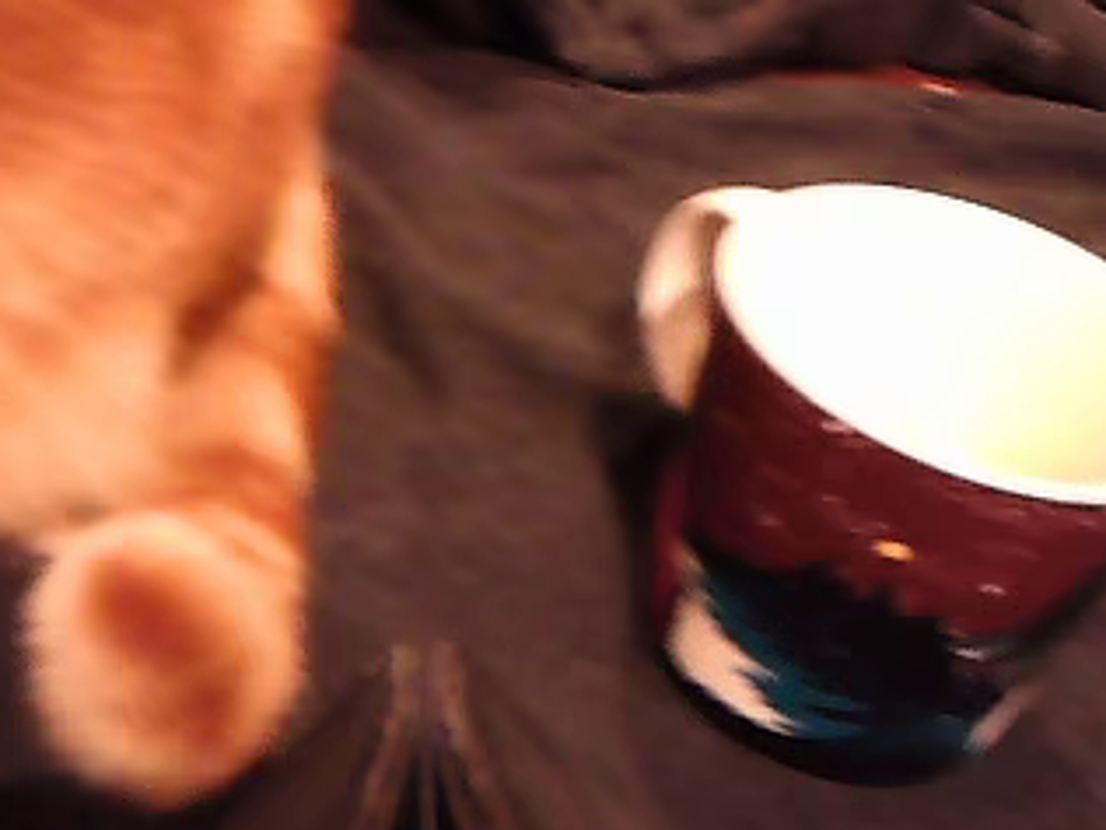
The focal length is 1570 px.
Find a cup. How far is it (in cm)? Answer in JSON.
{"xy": [950, 415], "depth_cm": 29.8}
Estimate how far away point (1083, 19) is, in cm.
50.6
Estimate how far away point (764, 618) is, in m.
0.266
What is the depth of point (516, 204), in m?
0.410
